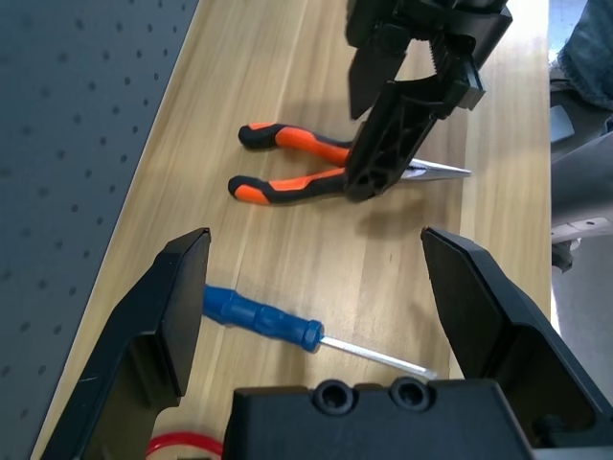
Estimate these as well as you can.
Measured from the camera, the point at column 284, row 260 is 26.3 cm away.
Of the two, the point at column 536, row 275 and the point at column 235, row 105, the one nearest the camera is the point at column 536, row 275.
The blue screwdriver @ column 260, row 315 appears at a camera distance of 23.8 cm.
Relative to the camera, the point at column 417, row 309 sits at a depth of 24.2 cm.
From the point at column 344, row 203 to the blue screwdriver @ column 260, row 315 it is 9.8 cm.
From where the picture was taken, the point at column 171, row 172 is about 28.9 cm away.
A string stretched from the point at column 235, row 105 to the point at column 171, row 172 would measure 7.3 cm.
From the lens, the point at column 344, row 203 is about 27.1 cm away.
